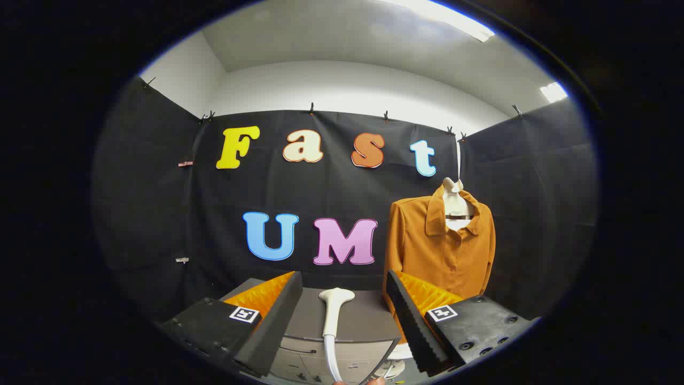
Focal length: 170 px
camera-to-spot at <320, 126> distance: 101 centimeters
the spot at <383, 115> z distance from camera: 112 centimeters
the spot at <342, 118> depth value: 104 centimeters
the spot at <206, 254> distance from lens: 79 centimeters
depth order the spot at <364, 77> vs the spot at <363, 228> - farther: The spot at <364, 77>
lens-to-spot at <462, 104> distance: 130 centimeters
